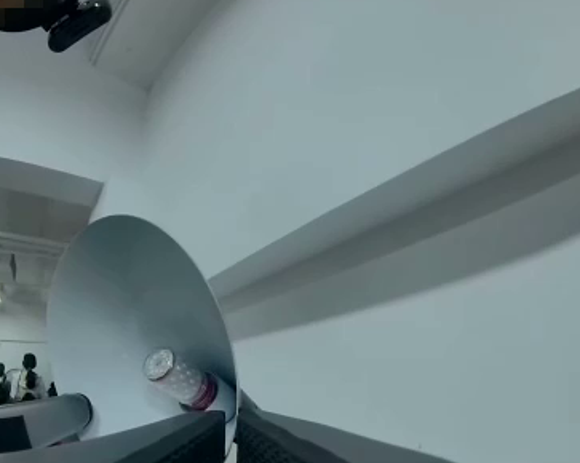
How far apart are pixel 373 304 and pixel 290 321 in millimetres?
217

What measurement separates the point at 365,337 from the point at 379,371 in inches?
2.97

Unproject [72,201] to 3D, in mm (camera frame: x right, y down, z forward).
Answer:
(-1101, -222, 969)

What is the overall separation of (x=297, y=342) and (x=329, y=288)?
159 mm

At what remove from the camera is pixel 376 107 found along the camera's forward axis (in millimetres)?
432

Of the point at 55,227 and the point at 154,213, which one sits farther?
the point at 55,227

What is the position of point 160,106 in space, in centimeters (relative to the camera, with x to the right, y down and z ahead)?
(-68.0, -74.3, 121.9)

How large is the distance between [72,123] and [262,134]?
114.1cm

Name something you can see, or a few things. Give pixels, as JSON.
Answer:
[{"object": "shade", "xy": [125, 307]}]

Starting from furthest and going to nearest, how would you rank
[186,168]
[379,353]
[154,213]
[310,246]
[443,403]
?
[154,213]
[186,168]
[310,246]
[379,353]
[443,403]

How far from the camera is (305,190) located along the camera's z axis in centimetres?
47.1

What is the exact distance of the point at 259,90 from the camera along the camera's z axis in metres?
0.659

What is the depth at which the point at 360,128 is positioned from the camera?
0.440 meters

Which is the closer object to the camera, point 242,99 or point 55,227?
point 242,99

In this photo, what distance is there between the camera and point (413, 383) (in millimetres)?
393

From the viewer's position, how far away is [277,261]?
23.12 inches

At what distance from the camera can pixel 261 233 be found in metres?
0.510

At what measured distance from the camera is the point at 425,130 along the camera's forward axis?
37.0 centimetres
